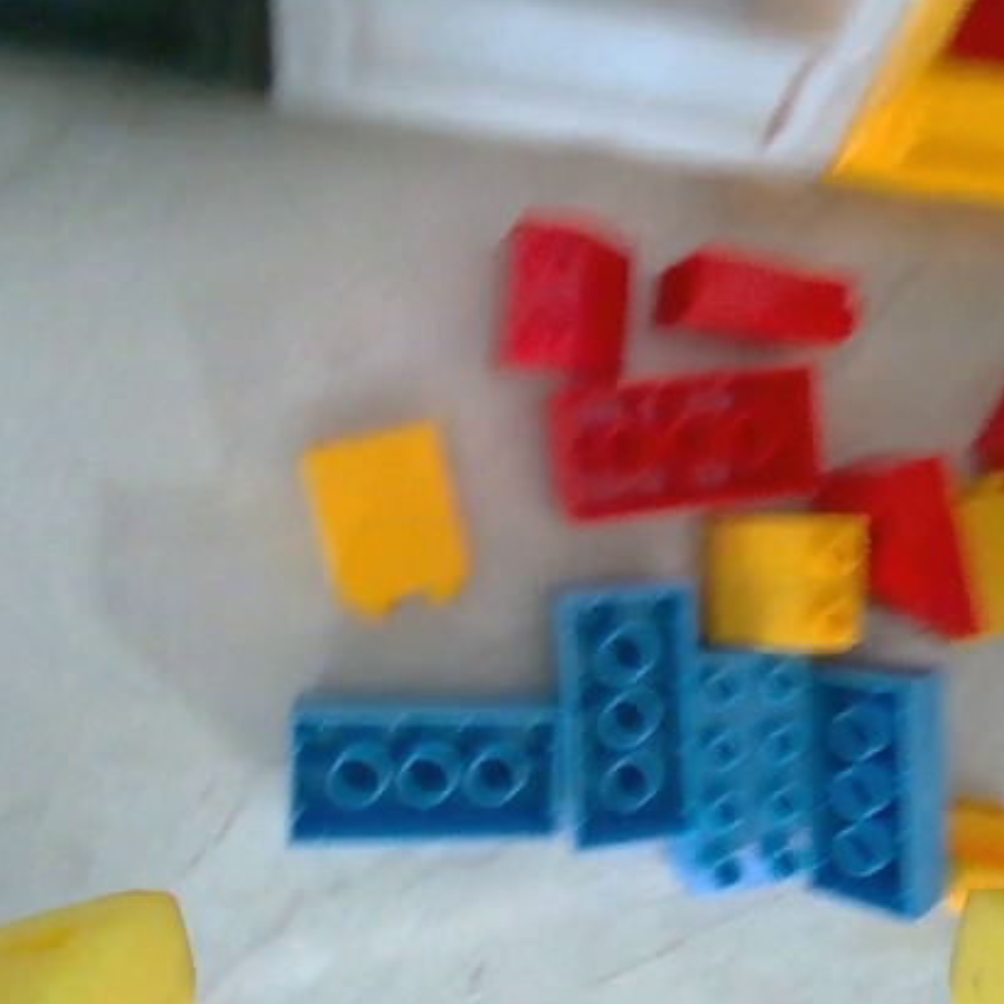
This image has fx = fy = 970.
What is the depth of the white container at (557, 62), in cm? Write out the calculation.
True span ≈ 11.7 cm
Edges: (277, 83), (868, 83)
Apparent span = 868 - 277 = 591 px
Depth = focal length * true span / apparent span = 970 * 11.7 / 591 = 19.2 cm
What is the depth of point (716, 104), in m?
0.197
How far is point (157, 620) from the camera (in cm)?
22.8
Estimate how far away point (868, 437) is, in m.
0.261
